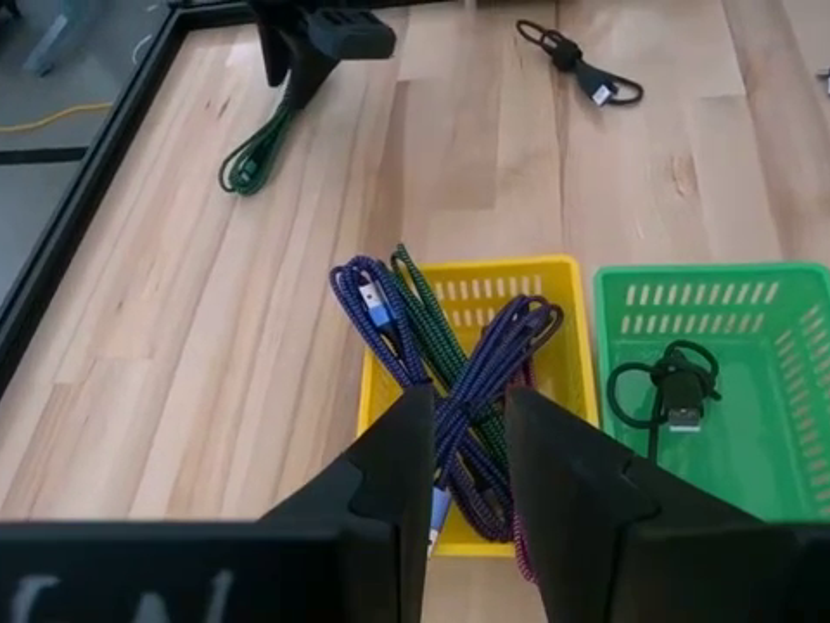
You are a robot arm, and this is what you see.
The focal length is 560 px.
### Looking down the gripper's axis, how far ahead of the tips is the green basket at pixel 787,452? (in cm) Number only.
15

### How big is the gap between the gripper tips and the yellow basket at pixel 476,286? (in cm) Number only.
21

### Is the green basket at pixel 787,452 to the gripper's left or to its right?
right

